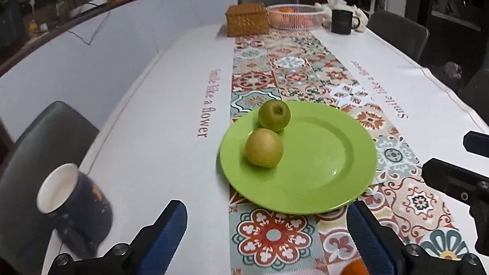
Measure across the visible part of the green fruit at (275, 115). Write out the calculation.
True span ≈ 4.9 cm
Edge pixels: (259, 109), (289, 120)
Apparent span = sqrt((289 - 259)^2 + (120 - 109)^2) = 32 px
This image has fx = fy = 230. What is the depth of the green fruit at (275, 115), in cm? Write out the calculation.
Depth = focal length * true span / apparent span = 230 * 4.9 / 32 = 35.2 cm
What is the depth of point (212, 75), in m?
0.547
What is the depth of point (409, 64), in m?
0.592
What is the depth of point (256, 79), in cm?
51.6
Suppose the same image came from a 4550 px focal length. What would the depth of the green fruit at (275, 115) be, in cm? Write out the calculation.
Depth = focal length * true span / apparent span = 4550 * 4.9 / 32 = 696.7 cm
